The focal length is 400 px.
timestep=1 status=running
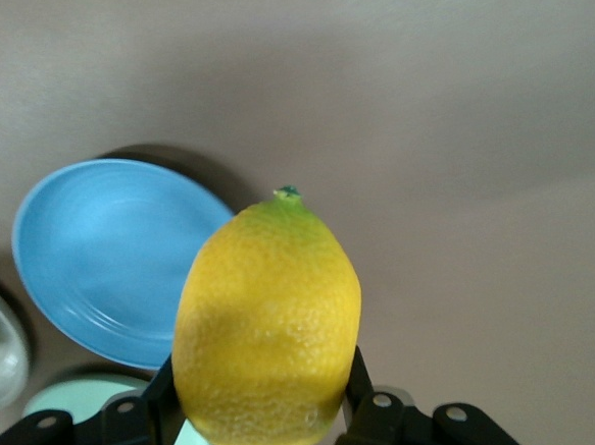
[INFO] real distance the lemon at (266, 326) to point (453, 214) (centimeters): 21.7
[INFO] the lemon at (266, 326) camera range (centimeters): 12.2
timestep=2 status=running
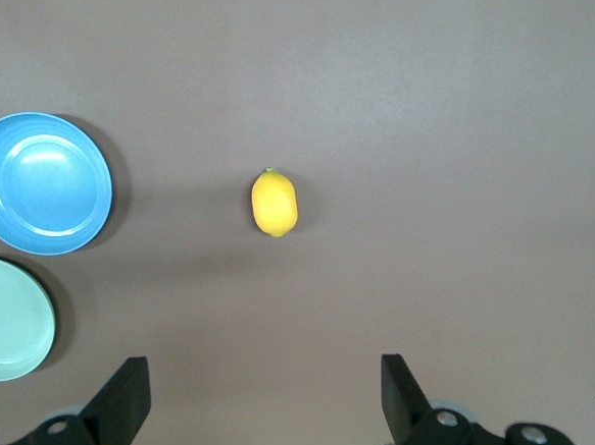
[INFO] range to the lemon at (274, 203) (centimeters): 50.4
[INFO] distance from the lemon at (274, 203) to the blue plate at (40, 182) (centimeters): 34.0
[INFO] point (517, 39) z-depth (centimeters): 51.9
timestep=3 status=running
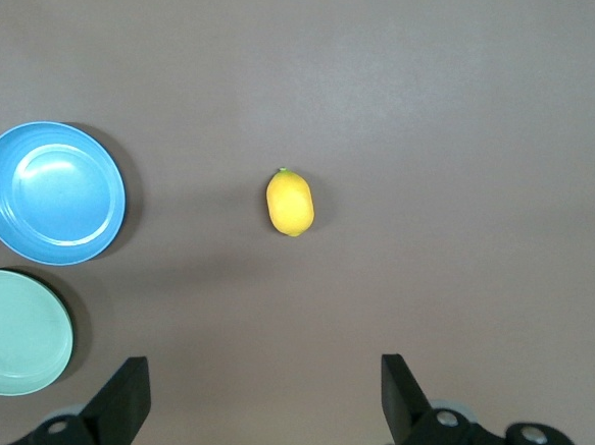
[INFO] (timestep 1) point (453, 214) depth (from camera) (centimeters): 29.5
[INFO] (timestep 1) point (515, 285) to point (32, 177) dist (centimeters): 39.7
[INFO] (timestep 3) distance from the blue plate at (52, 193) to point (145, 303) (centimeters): 20.4
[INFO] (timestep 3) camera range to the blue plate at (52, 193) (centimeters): 54.7
